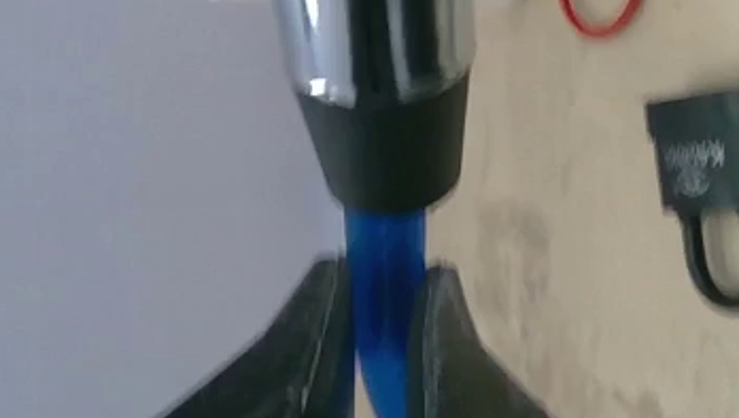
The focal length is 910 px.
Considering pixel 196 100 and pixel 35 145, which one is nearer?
pixel 35 145

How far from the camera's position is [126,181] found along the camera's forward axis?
0.72 meters

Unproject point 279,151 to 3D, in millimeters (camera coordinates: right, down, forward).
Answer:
(-74, -49, 770)

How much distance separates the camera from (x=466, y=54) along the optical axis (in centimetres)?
10.7

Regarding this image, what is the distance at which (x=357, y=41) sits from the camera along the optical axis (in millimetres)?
102

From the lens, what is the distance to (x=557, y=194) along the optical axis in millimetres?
477

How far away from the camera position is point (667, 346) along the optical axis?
1.333 ft

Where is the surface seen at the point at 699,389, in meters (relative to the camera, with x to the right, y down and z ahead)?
(0.142, 0.077, 0.391)

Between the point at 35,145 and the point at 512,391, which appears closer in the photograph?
the point at 512,391

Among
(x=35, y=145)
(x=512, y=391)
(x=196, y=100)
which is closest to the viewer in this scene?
(x=512, y=391)

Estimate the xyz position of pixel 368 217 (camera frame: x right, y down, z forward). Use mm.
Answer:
(0, 1, 124)

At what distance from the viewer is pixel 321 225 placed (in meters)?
0.79

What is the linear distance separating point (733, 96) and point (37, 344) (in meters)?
0.55

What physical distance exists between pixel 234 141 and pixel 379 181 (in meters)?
0.65

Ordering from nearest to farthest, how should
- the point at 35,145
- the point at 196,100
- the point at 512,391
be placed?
the point at 512,391
the point at 35,145
the point at 196,100

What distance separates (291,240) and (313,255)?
0.02m

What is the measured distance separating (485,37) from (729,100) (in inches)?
8.84

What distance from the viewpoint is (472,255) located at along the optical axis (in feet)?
1.86

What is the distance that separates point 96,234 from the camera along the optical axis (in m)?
0.71

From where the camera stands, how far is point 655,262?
41.0 cm

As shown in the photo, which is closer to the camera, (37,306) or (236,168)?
(37,306)

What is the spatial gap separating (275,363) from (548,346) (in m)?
0.42

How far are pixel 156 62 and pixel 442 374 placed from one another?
0.67 m
